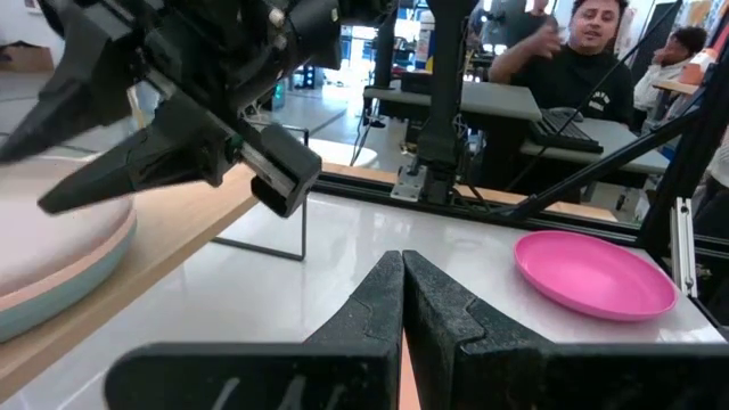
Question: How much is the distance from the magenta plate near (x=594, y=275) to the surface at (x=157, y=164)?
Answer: approx. 56.5 cm

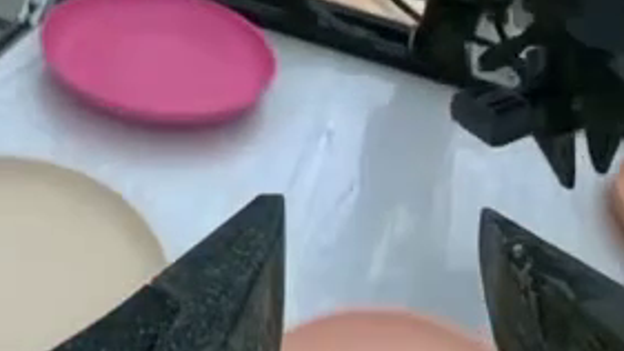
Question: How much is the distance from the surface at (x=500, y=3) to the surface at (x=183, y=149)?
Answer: approx. 33.1 cm

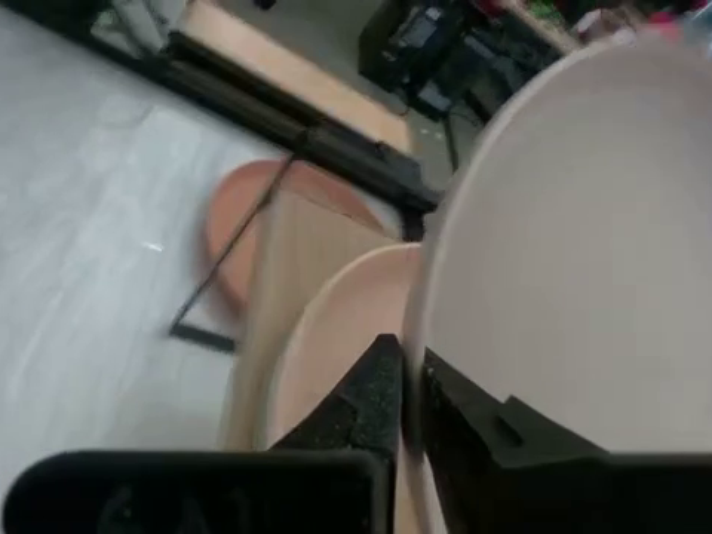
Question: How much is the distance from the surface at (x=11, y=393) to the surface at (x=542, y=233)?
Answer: approx. 25.6 cm

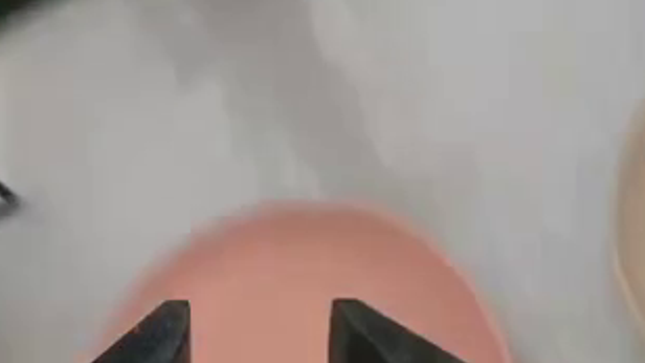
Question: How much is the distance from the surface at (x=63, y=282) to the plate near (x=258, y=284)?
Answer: approx. 13.8 cm

